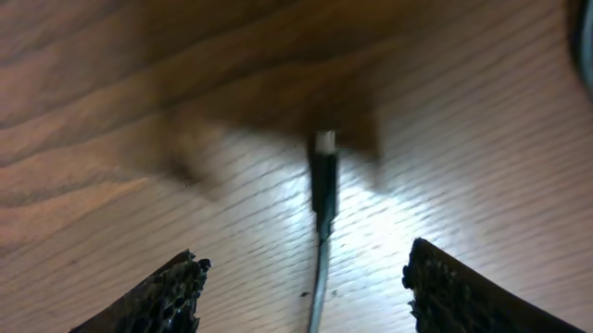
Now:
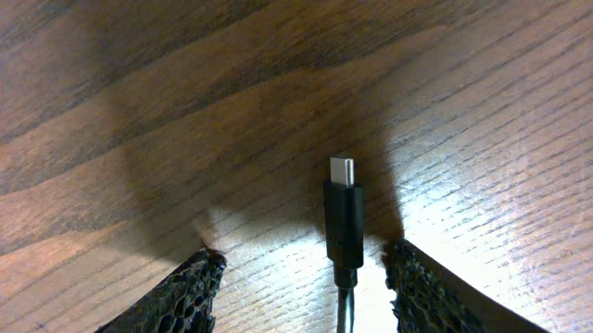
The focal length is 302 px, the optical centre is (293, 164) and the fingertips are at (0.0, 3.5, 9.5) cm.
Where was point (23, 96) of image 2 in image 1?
[80, 71]
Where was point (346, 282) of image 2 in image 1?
[323, 228]
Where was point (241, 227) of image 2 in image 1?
[242, 187]
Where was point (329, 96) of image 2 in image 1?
[318, 84]
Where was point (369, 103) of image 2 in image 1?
[349, 91]
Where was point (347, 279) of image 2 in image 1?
[325, 226]
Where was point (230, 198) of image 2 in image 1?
[236, 162]
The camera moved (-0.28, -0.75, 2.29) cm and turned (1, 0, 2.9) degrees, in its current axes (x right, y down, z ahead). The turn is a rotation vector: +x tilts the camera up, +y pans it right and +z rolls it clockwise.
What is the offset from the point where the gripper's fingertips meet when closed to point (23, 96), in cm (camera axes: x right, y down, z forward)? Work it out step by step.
Same point in image 1: (80, 71)
Lens distortion: small
With the camera's turn undone = (80, 71) rotated by (-1, 0, -2.9) degrees = (77, 88)
Shift in x = 77 - 23 = 54 px
Pixels from centre = 77 - 293 = -216 px
Depth = (focal length * move right - pixels from centre * move ahead) / shift = (302 * (-0.28) - (-216) * 2.29) / 54 = (-84.56 - (-494.64)) / 54 = 410.08 / 54 = 7.6 cm
Right of the camera = (x - centre x) * depth / focal length = (23 - 293) * 7.6 / 302 = -6.8 cm
Down from the camera = (y - centre y) * depth / focal length = (96 - 164) * 7.6 / 302 = -1.7 cm
From the fingertips = (right, down, depth) - fingertips = (-6.8, -1.7, 7.6) - (0.0, 3.5, 9.5) = (-6.8, -5.2, -1.9) cm
Between the fingers? no
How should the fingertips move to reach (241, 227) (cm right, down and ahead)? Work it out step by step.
Same point in image 1: (242, 187)
Lens distortion: small
With the camera's turn undone = (242, 187) rotated by (-1, 0, -2.9) degrees = (243, 195)
Shift in y = 195 - 227 = -32 px
Pixels from centre = 195 - 164 = 31 px
Depth = (focal length * move down - pixels from centre * move ahead) / shift = (302 * (-0.75) - 31 * 2.29) / (-32) = (-226.5 - 70.99) / (-32) = -297.49 / (-32) = 9.3 cm
Right of the camera = (x - centre x) * depth / focal length = (241 - 293) * 9.3 / 302 = -1.6 cm
Down from the camera = (y - centre y) * depth / focal length = (227 - 164) * 9.3 / 302 = 1.9 cm
From the fingertips = (right, down, depth) - fingertips = (-1.6, 1.9, 9.3) - (0.0, 3.5, 9.5) = (-1.6, -1.6, -0.2) cm
Between the fingers? maybe
